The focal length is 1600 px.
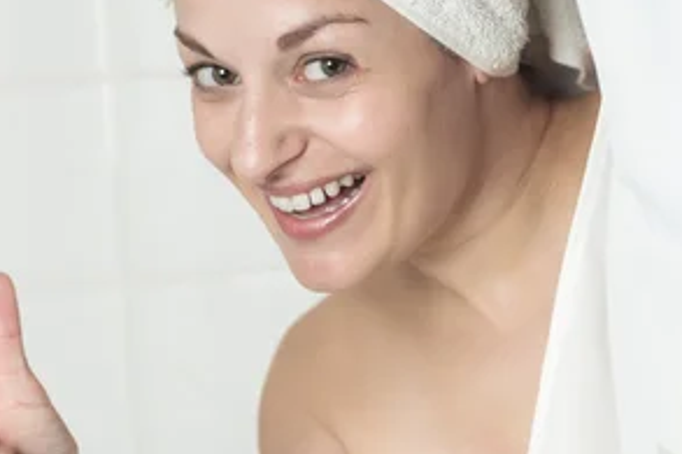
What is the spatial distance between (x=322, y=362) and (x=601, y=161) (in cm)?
64

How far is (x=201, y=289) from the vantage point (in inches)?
61.5

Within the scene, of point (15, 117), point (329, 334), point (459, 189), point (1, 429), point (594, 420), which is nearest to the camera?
point (594, 420)

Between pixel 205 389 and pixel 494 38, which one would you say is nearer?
pixel 494 38

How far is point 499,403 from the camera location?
1.06 meters

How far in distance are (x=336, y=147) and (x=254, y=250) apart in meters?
0.64

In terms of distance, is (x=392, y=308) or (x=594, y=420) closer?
(x=594, y=420)

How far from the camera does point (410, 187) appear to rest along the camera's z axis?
95 centimetres

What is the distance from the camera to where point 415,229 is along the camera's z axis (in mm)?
960

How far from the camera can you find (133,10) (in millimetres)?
1518

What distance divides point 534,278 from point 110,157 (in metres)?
0.60

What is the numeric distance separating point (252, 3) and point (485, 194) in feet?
0.74

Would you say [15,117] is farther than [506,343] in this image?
Yes

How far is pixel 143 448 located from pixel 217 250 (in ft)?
0.70

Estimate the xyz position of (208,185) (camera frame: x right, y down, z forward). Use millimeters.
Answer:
(-127, -40, 1545)

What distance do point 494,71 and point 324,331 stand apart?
0.97ft

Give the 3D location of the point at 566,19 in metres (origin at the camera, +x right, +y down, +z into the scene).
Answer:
(0.14, -0.13, 0.96)

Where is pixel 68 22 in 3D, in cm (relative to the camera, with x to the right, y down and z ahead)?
(-26, -19, 152)

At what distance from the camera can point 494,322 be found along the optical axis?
108cm

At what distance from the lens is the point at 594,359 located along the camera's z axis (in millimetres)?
538

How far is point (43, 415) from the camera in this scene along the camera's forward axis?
2.72ft

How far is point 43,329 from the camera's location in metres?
1.57

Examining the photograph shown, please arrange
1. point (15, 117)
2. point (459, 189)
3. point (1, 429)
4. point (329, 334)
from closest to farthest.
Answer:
point (1, 429) → point (459, 189) → point (329, 334) → point (15, 117)
